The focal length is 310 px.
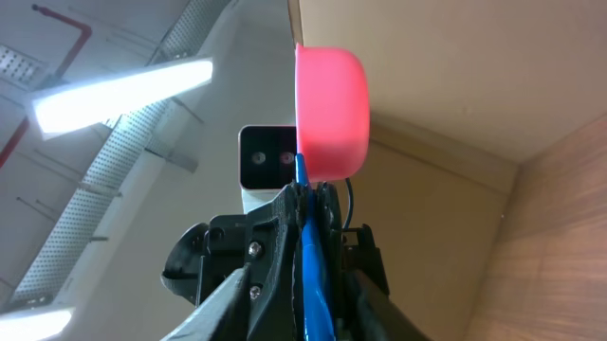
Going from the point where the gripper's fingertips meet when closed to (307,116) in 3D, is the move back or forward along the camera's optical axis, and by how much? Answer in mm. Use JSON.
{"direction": "forward", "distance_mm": 45}

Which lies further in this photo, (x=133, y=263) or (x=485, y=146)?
(x=133, y=263)

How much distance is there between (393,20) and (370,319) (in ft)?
2.497

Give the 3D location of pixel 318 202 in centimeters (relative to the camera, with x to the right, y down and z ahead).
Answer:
(0.6, 1.1, 10.4)

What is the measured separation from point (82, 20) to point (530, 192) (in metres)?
2.396

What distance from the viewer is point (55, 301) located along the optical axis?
1920mm

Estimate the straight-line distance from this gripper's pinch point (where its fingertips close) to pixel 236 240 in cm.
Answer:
7.9

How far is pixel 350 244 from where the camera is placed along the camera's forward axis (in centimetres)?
18.5

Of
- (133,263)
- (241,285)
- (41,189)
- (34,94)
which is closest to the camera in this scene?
(241,285)

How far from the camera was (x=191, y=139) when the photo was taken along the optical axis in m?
2.407

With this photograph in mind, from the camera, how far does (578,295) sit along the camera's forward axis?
53.2 cm

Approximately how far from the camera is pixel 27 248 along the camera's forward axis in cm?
183.1

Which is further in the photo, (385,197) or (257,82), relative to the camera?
(257,82)

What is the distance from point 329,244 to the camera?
0.095 meters

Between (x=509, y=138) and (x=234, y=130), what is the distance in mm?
1885

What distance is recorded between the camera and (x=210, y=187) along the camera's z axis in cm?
229.3

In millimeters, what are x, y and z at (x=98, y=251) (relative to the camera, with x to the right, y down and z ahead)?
(-1381, 556, 2082)

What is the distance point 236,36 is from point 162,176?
1.315 m

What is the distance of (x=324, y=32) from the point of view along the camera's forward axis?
33.01 inches

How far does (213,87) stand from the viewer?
2.498 m

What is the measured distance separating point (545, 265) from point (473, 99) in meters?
0.428

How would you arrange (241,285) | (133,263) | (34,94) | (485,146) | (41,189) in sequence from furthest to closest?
1. (133,263)
2. (41,189)
3. (34,94)
4. (485,146)
5. (241,285)

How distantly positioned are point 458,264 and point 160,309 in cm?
198.5

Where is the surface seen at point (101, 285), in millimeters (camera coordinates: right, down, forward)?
(-1422, 829, 2184)

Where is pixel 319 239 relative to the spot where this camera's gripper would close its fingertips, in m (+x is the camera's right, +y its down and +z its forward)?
(0.006, -0.013, 0.002)

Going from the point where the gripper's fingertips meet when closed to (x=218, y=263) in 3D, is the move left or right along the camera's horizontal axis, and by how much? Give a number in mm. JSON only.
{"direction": "left", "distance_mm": 44}

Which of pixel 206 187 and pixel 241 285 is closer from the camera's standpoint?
pixel 241 285
